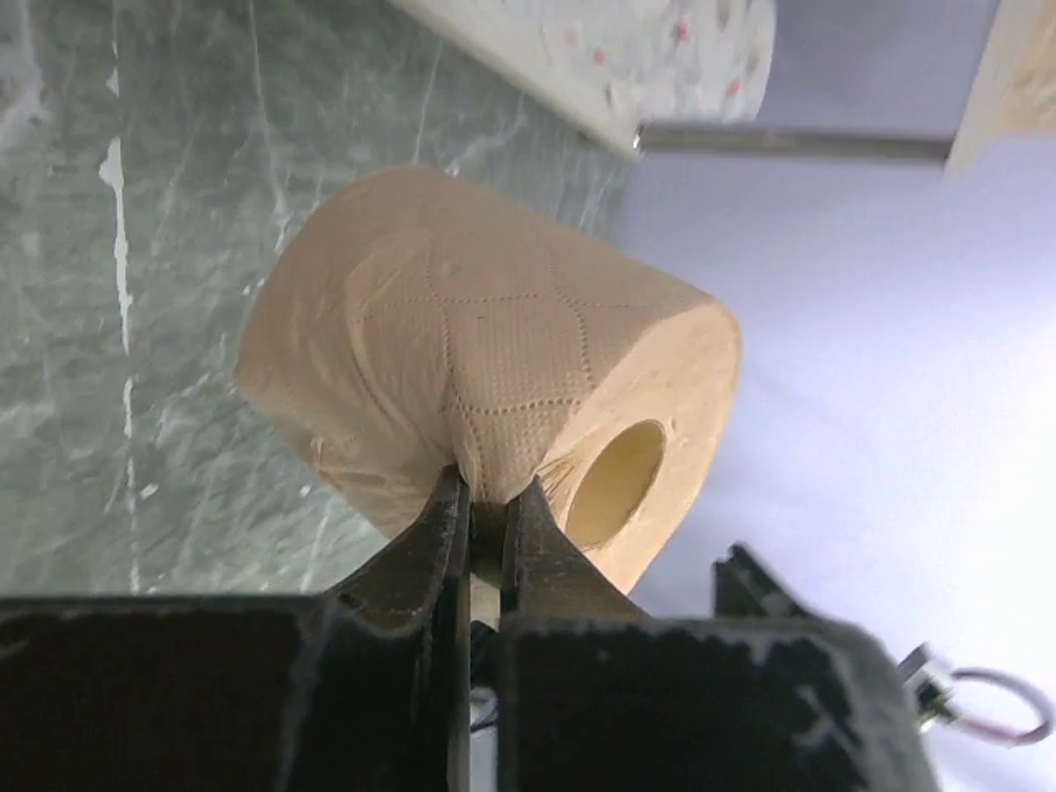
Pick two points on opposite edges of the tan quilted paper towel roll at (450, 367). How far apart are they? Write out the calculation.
Actual span ≈ 14.2 cm
Endpoints: (267, 281), (700, 485)
Apparent span = √((700 - 267)² + (485 - 281)²) = 479 px
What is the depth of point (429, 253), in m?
0.151
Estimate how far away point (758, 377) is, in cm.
79.6
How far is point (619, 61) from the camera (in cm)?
44.5
